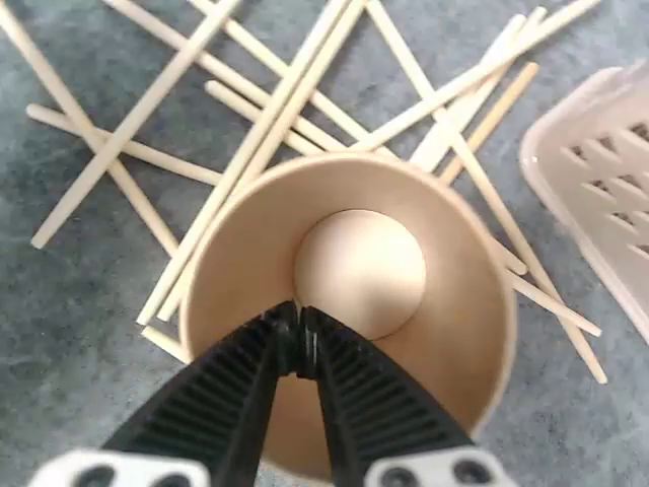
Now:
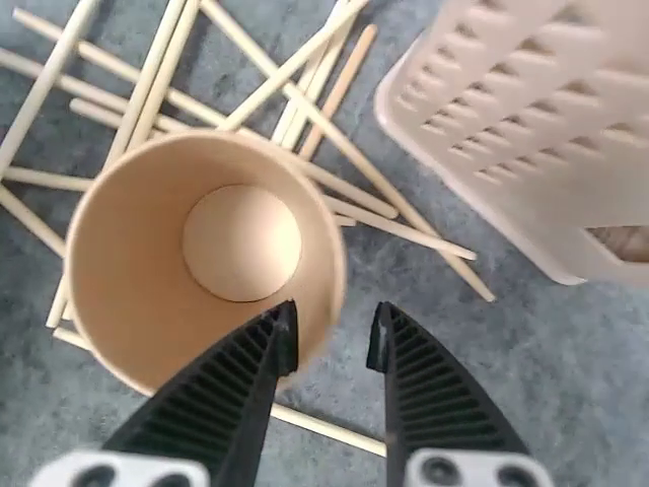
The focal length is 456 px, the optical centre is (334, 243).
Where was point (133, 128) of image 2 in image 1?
[270, 126]
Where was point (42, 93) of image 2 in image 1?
[180, 68]
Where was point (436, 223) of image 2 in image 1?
[560, 287]
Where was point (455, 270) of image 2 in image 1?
[572, 342]
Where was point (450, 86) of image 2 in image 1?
out of view
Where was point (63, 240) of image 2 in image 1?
[169, 231]
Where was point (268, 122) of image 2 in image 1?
[405, 144]
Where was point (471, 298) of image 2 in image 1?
[579, 375]
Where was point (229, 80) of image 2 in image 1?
[373, 92]
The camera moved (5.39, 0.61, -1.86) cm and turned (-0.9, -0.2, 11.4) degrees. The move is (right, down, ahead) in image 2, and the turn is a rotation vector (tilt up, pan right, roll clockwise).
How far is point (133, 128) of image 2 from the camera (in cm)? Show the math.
Same point in image 1: (270, 126)
Lens distortion: small
With the camera's turn undone = (270, 126) rotated by (0.9, 0.2, -11.4) degrees = (249, 133)
Parallax in x = 249 - 133 = 116 px
Pixels from centre = 249 - 334 = -85 px
Depth = (focal length × move right - pixels from centre × move ahead) / parallax = (456 × 5.39 - (-85) × (-1.86)) / 116 = (2457.84 - 158.1) / 116 = 2299.74 / 116 = 19.8 cm
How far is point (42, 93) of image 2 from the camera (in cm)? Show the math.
Same point in image 1: (180, 68)
Lens distortion: small
With the camera's turn undone = (180, 68) rotated by (0.9, 0.2, -11.4) degrees = (149, 94)
Parallax in x = 149 - 42 = 107 px
Pixels from centre = 149 - 334 = -185 px
Depth = (focal length × move right - pixels from centre × move ahead) / parallax = (456 × 5.39 - (-185) × (-1.86)) / 107 = (2457.84 - 344.1) / 107 = 2113.74 / 107 = 19.8 cm
